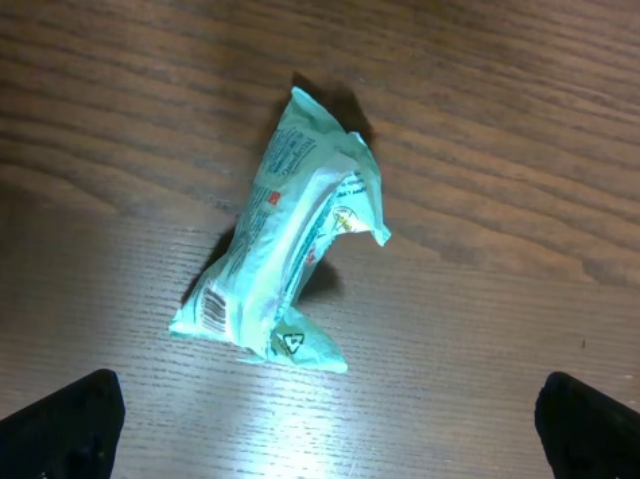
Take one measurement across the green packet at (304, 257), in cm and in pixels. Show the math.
Actual size ~ 10.4 cm
Edges: (252, 359), (364, 143)
Size in pixels = sqrt((364 - 252)**2 + (359 - 143)**2) = 243 px
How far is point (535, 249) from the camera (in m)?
0.23
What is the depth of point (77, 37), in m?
0.19
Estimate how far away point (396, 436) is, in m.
0.25
